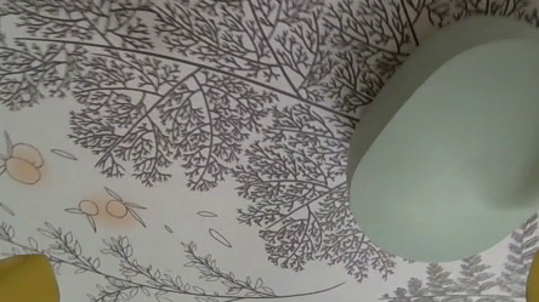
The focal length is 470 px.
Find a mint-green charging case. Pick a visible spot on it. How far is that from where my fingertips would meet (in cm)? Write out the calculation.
Where the fingertips would meet: pixel (291, 273), depth ~ 9.4 cm
Mint-green charging case: pixel (487, 120), depth ~ 9.5 cm
Forward = object depth - fingertip depth = 9.5 - 9.4 = 0.1 cm
Right of the fingertips ~ 4.0 cm
Down from the fingertips ~ -3.0 cm
Distance = sqrt(forward**2 + right**2 + down**2) = sqrt(0.1**2 + 4.0**2 + (-3.0)**2) = 5.0 cm
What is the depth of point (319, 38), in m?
0.117
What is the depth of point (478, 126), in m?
0.096
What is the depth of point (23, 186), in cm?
14.6
